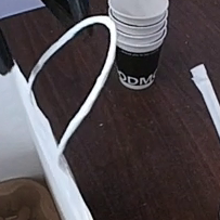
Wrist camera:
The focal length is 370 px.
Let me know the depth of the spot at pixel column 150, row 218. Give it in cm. 47.9
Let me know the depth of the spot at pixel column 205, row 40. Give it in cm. 71.5
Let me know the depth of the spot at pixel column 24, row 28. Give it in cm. 75.3
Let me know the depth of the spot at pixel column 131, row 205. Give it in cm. 49.3
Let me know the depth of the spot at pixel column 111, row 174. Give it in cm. 52.4
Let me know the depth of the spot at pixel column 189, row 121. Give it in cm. 58.5
